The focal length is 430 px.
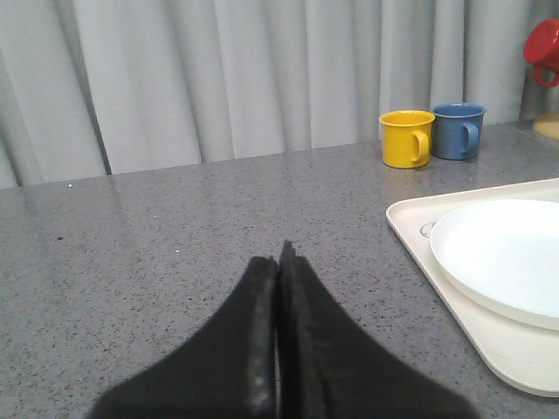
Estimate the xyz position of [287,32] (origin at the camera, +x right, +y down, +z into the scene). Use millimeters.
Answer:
(12, -251, 685)

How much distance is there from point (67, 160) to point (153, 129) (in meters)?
0.151

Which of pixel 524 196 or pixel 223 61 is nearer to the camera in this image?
pixel 524 196

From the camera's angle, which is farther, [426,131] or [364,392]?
[426,131]

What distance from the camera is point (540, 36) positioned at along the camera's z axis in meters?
0.646

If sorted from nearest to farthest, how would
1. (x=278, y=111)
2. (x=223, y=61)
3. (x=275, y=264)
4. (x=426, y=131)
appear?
(x=275, y=264), (x=426, y=131), (x=223, y=61), (x=278, y=111)

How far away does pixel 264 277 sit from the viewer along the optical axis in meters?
0.106

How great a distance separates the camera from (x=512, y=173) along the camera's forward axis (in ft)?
1.904

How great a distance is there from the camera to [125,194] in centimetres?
64.7

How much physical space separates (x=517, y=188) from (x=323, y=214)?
9.16 inches

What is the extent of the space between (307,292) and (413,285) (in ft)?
1.044

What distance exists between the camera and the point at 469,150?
0.626m

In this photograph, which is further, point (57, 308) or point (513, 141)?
point (513, 141)

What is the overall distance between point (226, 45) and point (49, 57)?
26.4 centimetres

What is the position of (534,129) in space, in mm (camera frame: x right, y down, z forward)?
(428, -102, 728)

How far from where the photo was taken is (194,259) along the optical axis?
461 millimetres

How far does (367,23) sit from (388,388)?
2.333 ft

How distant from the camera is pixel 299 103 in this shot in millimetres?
734

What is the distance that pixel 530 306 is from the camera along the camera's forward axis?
34.4 centimetres

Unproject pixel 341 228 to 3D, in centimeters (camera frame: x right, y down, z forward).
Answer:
(7.1, 4.4, 49.1)

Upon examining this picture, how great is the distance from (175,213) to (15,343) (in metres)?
0.241

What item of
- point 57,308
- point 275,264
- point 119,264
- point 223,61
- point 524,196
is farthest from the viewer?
point 223,61

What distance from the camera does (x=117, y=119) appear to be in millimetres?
689
